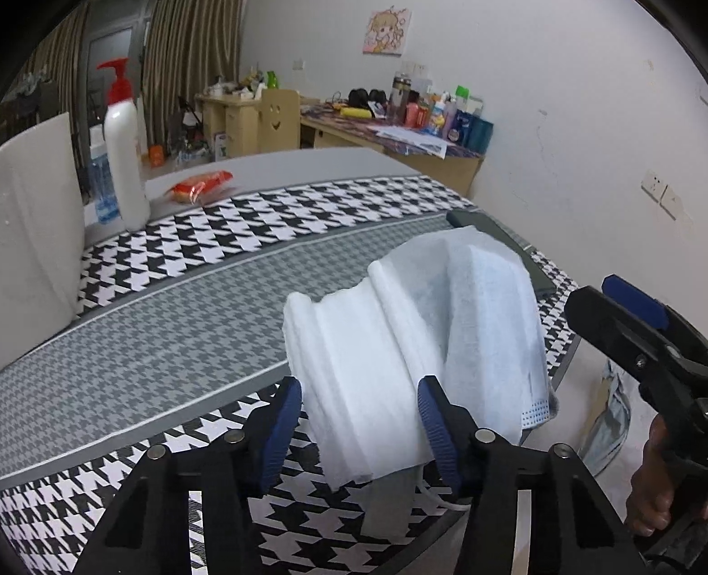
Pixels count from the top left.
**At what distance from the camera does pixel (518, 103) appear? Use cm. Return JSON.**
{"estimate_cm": 74.5}

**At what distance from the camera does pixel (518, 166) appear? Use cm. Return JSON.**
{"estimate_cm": 86.1}

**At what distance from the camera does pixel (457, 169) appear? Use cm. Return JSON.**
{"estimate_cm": 90.5}

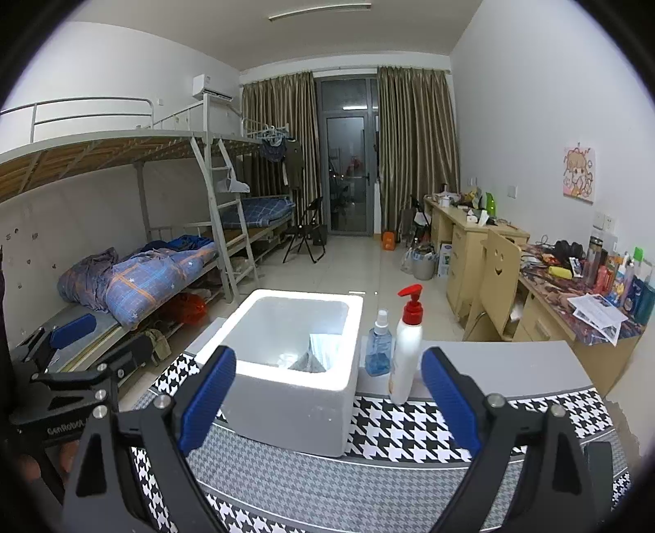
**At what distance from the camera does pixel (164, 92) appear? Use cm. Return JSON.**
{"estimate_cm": 181.7}

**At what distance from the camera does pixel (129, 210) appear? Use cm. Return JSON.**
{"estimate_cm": 181.9}

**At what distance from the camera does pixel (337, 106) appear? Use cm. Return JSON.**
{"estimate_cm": 323.5}

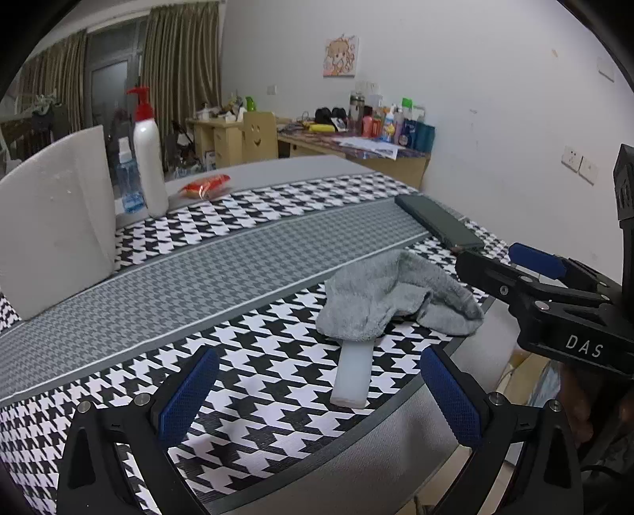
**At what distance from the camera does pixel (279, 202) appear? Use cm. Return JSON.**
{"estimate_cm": 34.8}

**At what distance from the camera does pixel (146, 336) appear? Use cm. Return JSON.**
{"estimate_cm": 15.4}

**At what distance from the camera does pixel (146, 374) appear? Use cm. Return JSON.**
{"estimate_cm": 13.1}

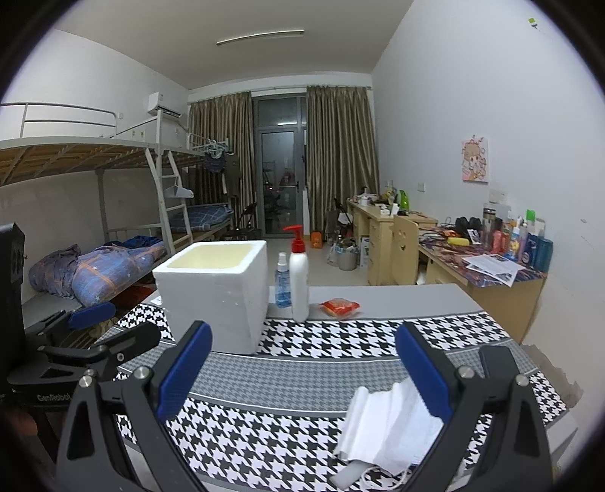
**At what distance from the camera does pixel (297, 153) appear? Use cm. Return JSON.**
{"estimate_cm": 376.6}

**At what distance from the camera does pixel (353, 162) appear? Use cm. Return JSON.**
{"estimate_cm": 359.4}

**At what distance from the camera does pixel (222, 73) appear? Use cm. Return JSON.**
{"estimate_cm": 289.9}

